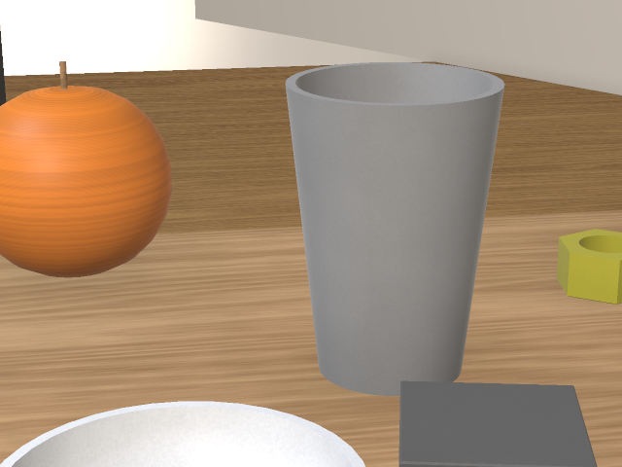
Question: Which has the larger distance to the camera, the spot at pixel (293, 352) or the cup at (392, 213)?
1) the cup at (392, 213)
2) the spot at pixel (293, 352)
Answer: 2) the spot at pixel (293, 352)

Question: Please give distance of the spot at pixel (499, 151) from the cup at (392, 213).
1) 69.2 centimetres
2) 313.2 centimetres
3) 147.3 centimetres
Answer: 2) 313.2 centimetres

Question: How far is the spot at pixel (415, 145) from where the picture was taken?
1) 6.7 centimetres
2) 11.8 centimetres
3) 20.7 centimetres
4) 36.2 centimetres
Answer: 4) 36.2 centimetres

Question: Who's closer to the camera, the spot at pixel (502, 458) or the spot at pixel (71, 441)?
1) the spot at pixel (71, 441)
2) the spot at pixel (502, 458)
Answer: 2) the spot at pixel (502, 458)

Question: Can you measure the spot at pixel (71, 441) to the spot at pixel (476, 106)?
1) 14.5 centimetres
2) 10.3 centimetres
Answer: 1) 14.5 centimetres

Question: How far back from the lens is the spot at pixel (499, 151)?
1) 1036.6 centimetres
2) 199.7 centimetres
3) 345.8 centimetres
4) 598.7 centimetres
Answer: 3) 345.8 centimetres

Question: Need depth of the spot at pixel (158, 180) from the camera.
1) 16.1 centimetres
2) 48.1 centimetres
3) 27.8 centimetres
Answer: 2) 48.1 centimetres

